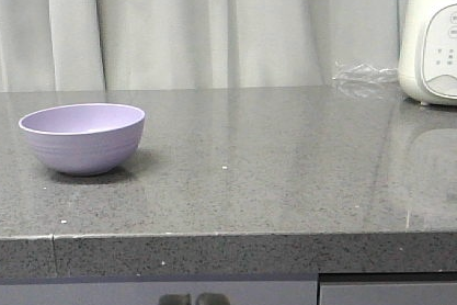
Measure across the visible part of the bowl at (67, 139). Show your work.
Physical size ≈ 11.3 cm
Edge pixels: (26, 139), (139, 139)
Size in pixels = 139 - 26 = 113 px
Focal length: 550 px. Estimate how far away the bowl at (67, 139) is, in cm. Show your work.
Depth = focal length × physical size / size in pixels = 550 × 11.3 / 113 = 55.0 cm
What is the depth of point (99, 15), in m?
1.01
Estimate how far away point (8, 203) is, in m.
0.52
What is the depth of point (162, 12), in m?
1.01
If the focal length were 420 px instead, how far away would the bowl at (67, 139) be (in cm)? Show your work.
Depth = focal length × physical size / size in pixels = 420 × 11.3 / 113 = 42.0 cm
